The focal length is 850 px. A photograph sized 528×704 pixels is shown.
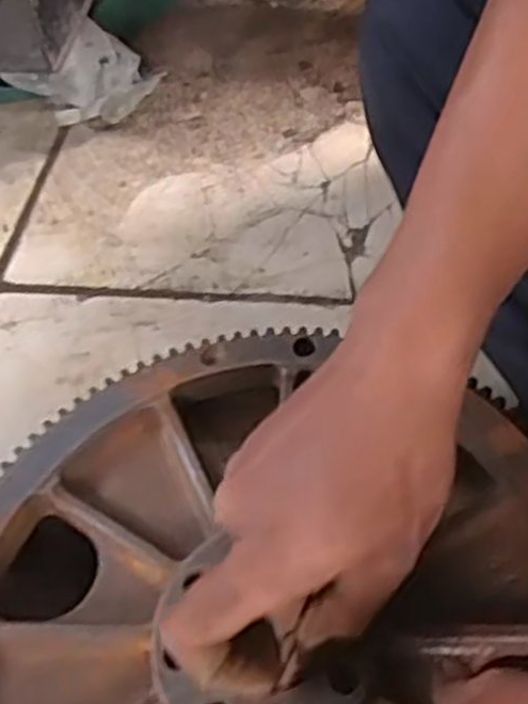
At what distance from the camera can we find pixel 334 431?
0.33 meters

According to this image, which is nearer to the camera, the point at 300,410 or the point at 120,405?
the point at 300,410

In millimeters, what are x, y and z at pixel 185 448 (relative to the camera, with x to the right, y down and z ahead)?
(-38, 45, 456)

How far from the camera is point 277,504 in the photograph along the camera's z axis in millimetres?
324

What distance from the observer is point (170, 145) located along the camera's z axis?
0.66 meters

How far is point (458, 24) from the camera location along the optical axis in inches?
16.89

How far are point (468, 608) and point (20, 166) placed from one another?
1.474ft

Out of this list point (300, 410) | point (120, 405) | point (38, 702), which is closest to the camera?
point (300, 410)

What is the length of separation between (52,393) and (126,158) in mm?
206

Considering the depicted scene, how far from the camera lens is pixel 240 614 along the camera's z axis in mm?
328

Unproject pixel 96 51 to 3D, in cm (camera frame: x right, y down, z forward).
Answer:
(-12.1, -22.0, 60.8)

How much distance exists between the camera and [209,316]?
56.0cm

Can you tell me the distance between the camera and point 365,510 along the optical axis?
320 millimetres

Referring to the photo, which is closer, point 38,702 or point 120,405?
point 38,702

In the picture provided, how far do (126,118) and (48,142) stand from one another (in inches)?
2.41

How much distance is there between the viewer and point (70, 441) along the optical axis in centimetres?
45.9

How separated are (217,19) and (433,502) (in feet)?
1.83

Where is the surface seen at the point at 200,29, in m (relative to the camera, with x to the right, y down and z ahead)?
(-0.058, -0.291, 0.738)

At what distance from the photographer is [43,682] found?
409 mm

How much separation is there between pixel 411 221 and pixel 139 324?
26.3cm

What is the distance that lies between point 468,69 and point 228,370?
0.692ft

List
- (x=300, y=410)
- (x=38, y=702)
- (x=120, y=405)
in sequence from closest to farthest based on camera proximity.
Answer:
(x=300, y=410) → (x=38, y=702) → (x=120, y=405)
